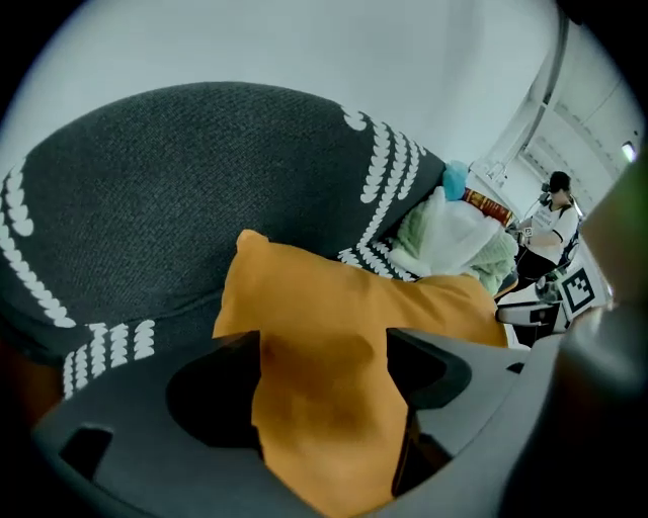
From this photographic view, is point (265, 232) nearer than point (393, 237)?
Yes

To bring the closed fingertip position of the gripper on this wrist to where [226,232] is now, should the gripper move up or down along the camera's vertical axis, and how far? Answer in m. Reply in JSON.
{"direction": "up", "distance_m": 0.088}

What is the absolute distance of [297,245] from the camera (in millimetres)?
273

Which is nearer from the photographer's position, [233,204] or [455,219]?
[233,204]

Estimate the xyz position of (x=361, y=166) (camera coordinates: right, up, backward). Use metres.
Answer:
(0.062, 0.155, -0.229)

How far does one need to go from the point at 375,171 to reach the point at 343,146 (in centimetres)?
8.8

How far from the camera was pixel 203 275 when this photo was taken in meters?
0.194

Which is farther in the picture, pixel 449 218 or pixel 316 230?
pixel 449 218

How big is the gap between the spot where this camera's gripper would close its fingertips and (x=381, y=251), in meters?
0.373

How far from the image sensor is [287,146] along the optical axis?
0.153 m

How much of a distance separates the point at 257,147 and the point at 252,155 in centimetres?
1.0

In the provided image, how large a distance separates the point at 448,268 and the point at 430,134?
1.325 feet

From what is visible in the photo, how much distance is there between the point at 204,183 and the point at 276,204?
0.093 metres

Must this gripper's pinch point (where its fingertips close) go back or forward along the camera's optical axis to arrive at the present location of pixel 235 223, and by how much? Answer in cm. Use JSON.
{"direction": "forward", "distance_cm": 6.7}

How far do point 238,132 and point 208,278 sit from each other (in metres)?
0.205

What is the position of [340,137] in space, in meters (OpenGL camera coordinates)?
(0.022, 0.170, -0.180)

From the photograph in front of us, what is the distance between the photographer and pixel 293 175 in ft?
0.595

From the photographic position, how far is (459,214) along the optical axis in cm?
37.3

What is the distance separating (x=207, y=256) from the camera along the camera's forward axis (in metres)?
0.180

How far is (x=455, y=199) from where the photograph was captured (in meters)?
0.414

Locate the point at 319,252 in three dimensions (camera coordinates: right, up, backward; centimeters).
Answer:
(-1.2, 1.4, -33.4)

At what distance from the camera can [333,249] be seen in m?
0.359

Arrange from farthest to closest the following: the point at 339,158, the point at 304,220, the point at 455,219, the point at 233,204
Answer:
the point at 455,219, the point at 304,220, the point at 339,158, the point at 233,204

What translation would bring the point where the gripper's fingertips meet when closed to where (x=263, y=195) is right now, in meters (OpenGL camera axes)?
(-0.084, 0.133, -0.067)

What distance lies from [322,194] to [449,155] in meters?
0.661

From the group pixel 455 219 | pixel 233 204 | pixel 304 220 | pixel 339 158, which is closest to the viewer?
pixel 233 204

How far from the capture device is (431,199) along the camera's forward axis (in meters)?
0.413
